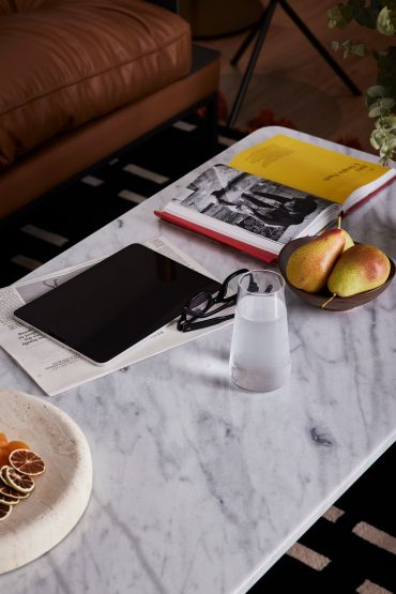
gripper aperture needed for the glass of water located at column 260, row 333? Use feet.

0.2 feet.

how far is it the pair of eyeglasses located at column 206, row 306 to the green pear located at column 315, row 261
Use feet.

0.4 feet.

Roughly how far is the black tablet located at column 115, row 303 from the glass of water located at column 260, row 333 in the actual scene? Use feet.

0.8 feet.

